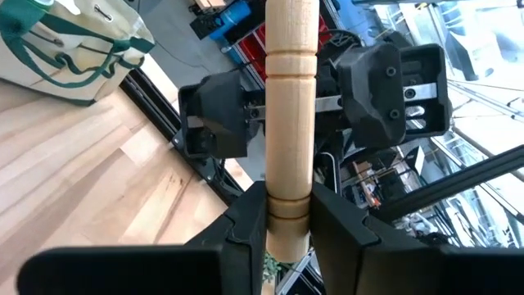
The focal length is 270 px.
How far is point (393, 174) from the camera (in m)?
4.965
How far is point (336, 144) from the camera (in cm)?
21.3
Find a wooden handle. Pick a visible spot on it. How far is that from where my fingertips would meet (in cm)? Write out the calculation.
Where the fingertips would meet: at (288, 196), depth: about 11.0 cm
Wooden handle: at (291, 107), depth: about 8.9 cm
Forward = object depth - fingertip depth = 8.9 - 11.0 = -2.1 cm
Right of the fingertips: about -0.1 cm
Down from the fingertips: about -3.3 cm
Straight-line distance = sqrt(forward^2 + right^2 + down^2) = sqrt((-2.1)^2 + (-0.1)^2 + (-3.3)^2) = 3.9 cm
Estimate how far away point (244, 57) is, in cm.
420.7
